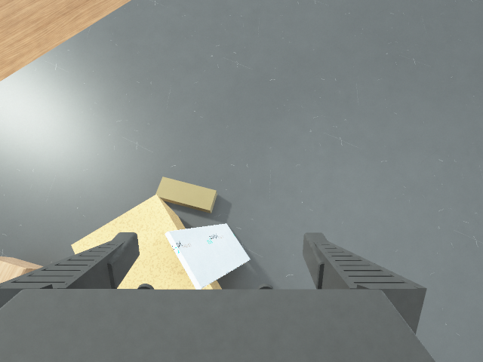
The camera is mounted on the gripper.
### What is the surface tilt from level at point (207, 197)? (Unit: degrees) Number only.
0

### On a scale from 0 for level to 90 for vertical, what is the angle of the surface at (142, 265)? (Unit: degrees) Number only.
0

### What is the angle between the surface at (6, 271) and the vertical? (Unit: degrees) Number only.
90

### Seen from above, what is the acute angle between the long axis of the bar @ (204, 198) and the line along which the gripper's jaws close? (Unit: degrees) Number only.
15

